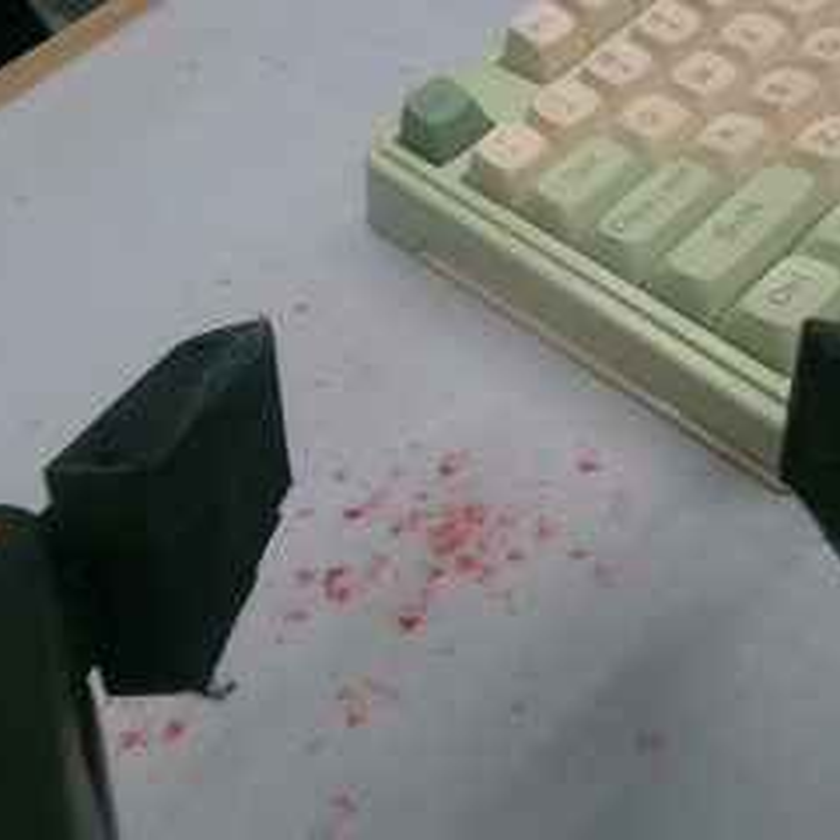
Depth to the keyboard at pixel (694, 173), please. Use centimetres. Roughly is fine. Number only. 17
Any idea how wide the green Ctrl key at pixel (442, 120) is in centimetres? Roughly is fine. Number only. 2
